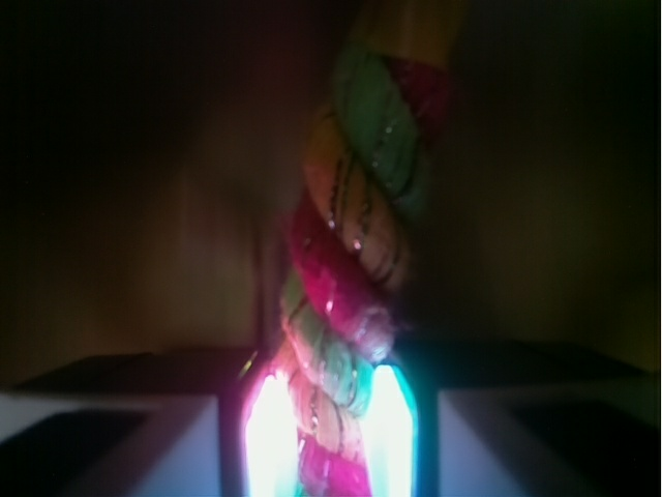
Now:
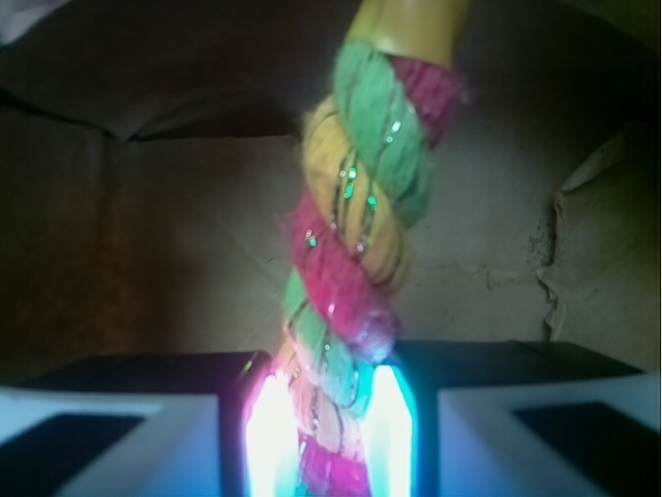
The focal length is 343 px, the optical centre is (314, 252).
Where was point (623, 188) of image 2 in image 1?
out of view
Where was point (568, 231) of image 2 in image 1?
out of view
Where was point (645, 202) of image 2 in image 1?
out of view
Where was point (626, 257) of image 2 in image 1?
out of view
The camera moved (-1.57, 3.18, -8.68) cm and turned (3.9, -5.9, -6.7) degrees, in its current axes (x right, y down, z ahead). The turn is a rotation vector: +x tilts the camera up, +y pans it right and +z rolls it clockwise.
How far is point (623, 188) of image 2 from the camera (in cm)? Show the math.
Match in image 1: out of view, so can't triangulate
Depth by eye ~ 12.9 cm
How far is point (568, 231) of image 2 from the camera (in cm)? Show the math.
Match in image 1: out of view, so can't triangulate
Depth by eye ~ 13.5 cm
